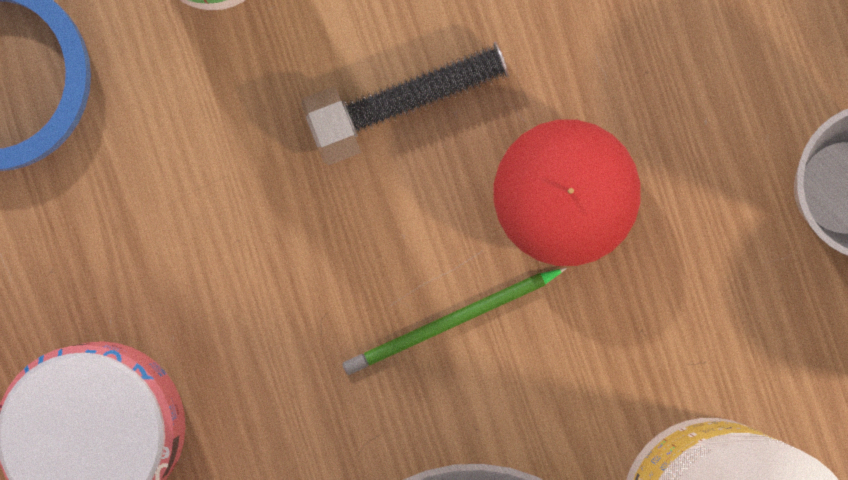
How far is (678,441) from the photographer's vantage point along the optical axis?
60.03 inches

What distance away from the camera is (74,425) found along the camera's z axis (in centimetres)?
151.3

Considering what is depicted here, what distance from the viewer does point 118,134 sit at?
162.2 cm

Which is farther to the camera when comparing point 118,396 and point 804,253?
point 804,253

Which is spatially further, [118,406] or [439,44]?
[439,44]

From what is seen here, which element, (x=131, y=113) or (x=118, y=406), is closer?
(x=118, y=406)

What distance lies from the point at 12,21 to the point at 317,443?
26.2 cm

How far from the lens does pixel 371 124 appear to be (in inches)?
63.09

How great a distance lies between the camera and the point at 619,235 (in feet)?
5.16

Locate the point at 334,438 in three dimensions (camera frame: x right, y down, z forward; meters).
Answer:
(-0.045, 0.100, 1.621)

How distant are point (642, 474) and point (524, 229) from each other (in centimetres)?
13.2

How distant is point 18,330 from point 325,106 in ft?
0.64

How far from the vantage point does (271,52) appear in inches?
63.90

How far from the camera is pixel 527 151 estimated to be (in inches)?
61.70

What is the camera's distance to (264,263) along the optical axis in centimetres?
162.2

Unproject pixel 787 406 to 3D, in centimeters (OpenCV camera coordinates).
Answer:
(18.3, 8.4, 162.2)

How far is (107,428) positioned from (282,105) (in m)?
0.21
